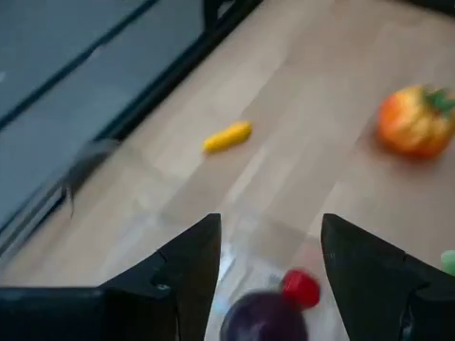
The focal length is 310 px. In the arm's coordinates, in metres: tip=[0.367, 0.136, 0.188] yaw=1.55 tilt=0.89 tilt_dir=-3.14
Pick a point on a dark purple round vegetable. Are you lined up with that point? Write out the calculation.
Dark purple round vegetable: pixel (263, 318)
Going straight down, the gripper lands at: (266, 297)
Gap right in the image ~ -0.003 m
Gap up in the image ~ -0.015 m
Image right, in the arm's axes = (cos(yaw), sin(yaw)) = (cos(1.55), sin(1.55)) = (0.021, 1.000)
Image up, in the arm's axes = (-sin(yaw), cos(yaw)) = (-1.000, 0.021)
Move = gap right * image right + gap up * image up = -0.003 * (0.021, 1.000) + (-0.015) * (-1.000, 0.021) = (0.015, -0.003) m
New position = tip + move = (0.367, 0.136) + (0.015, -0.003) = (0.382, 0.133) m
Length of the move = sqrt(0.015**2 + (-0.003)**2) = 0.015 m
Lined up (within 0.02 m)? 0.015 < 0.02, so yes
